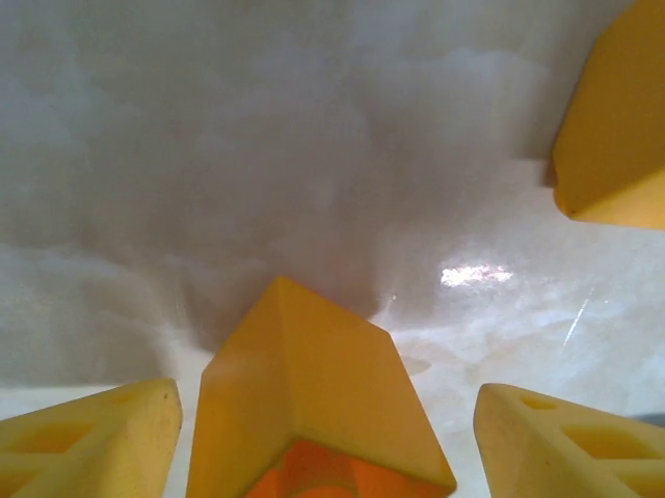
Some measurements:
which of the pale marbled desk at (259,156) and point (448,279) does the camera see from farther away For the pale marbled desk at (259,156) versus point (448,279), the deeper object is point (448,279).
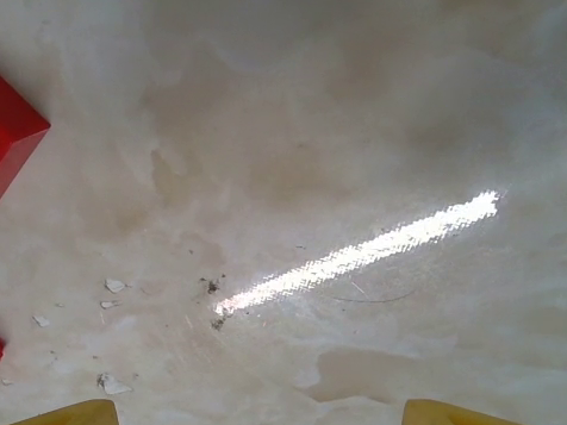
which of point (234,357) and point (37,64) does the camera see from farther away For point (234,357) versus point (37,64), the deeper object is point (234,357).
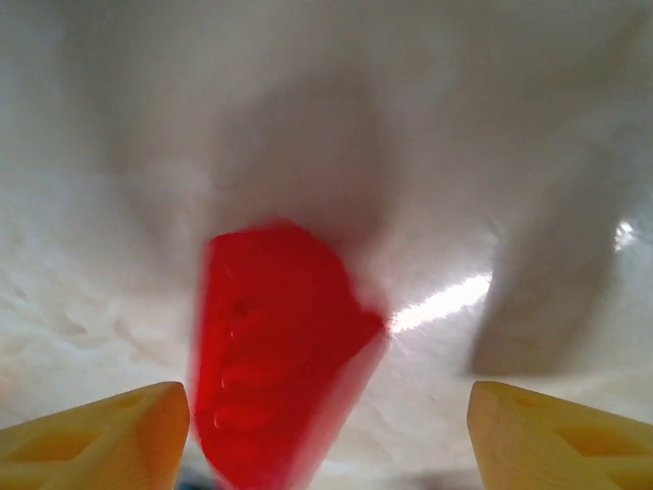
which of point (256,60) and point (457,407) does the camera see from farther away For point (256,60) versus point (457,407), the deeper object is point (457,407).
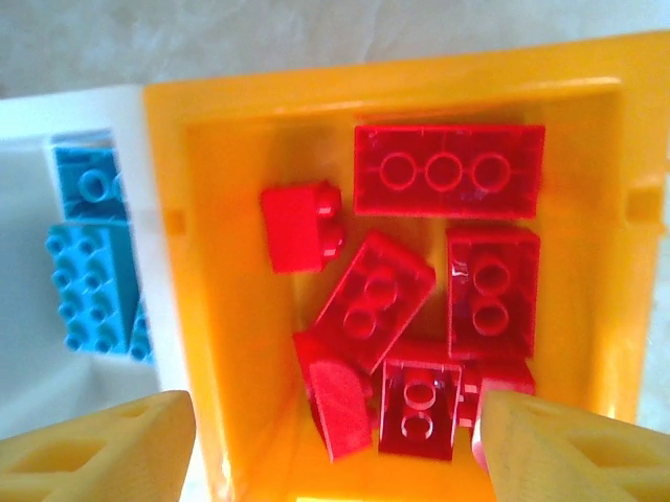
which of the white bin at (42,397) and the orange bin at (200,315) does the camera see from farther away For the white bin at (42,397) versus the orange bin at (200,315), the deeper object is the white bin.
